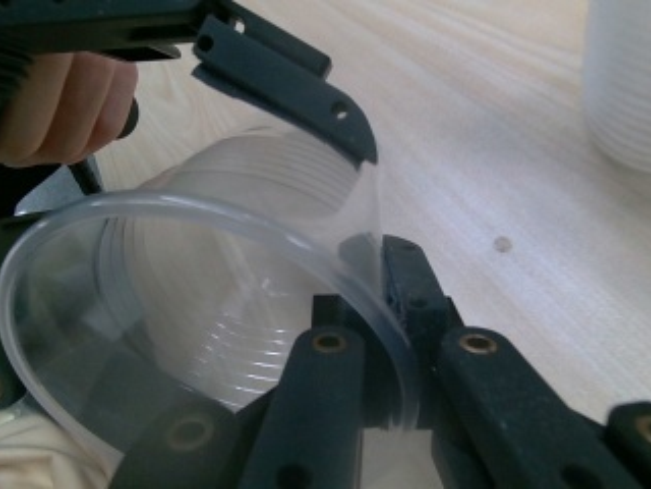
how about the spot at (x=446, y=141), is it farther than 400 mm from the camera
nope
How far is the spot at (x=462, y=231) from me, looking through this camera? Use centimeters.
17.3
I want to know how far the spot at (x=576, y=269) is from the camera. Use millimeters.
148
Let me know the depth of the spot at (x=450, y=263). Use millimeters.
169
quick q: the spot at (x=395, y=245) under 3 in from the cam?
nope
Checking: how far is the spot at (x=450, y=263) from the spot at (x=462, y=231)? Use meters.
0.014
